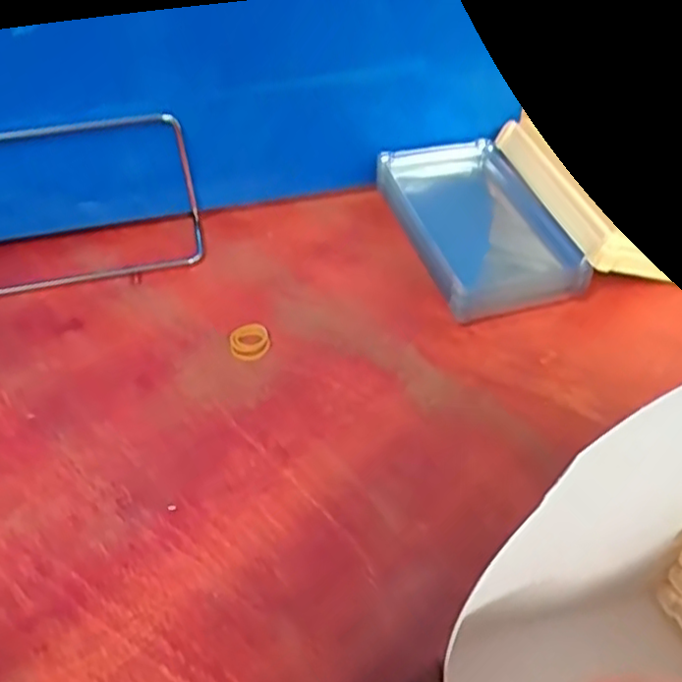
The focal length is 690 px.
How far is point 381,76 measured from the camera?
0.443 metres

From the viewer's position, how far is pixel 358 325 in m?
0.399

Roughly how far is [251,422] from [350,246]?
156 mm

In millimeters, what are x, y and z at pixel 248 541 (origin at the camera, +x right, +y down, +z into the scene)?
(-41, 88, 302)

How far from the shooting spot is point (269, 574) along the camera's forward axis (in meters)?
0.289

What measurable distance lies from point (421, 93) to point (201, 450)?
0.898 feet

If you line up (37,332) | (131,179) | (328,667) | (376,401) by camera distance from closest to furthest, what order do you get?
(328,667) → (376,401) → (37,332) → (131,179)

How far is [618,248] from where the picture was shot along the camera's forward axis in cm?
37.5

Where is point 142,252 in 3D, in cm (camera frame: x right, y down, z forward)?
(-14.0, -6.3, 48.6)

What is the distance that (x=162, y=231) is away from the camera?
1.578ft

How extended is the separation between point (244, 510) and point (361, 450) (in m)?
0.063

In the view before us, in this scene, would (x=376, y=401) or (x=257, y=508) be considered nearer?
(x=257, y=508)

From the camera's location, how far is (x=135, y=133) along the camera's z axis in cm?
42.2

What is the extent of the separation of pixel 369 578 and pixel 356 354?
13.2 cm

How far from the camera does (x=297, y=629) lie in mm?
272

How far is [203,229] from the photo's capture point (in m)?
0.471

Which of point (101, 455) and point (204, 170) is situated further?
point (204, 170)

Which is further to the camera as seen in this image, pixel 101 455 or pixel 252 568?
pixel 101 455

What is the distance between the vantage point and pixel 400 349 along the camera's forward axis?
387mm

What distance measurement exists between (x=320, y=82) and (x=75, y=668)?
0.349 m

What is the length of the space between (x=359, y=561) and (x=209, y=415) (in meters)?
0.113

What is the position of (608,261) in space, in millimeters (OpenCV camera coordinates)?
(147, -43, 377)

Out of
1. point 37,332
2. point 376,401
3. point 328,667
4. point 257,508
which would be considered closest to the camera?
point 328,667
